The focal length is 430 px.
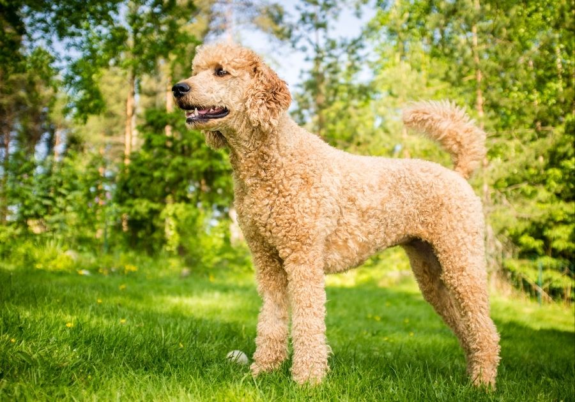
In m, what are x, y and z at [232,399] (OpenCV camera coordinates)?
(-0.27, 0.99, 2.13)

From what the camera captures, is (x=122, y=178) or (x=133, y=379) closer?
(x=133, y=379)

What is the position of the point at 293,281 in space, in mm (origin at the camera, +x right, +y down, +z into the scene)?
(37, 489, 2619)

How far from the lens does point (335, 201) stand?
271 centimetres

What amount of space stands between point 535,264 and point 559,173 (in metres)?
2.51

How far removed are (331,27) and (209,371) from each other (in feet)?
49.2

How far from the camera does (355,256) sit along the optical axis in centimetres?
288

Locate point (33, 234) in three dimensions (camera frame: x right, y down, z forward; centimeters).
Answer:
(-440, 58, 743)

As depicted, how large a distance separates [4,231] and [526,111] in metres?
10.1

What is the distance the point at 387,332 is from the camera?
505cm

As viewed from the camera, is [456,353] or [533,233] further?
[533,233]

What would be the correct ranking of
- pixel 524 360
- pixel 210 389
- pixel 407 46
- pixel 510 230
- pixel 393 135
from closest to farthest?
pixel 210 389
pixel 524 360
pixel 510 230
pixel 393 135
pixel 407 46

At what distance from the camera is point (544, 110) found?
8.52 m

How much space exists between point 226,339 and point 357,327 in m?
2.15

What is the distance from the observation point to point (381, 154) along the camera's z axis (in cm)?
1250

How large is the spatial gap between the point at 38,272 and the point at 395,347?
15.6 feet

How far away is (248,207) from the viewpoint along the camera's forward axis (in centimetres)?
269

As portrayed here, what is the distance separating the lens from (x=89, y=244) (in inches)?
327

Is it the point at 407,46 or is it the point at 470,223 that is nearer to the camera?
the point at 470,223

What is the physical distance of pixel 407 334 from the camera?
4.95m

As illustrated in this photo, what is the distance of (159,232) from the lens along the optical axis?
10.6 m

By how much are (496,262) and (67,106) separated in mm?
9453

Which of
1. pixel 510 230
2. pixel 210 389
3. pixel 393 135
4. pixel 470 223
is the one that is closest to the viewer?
pixel 210 389
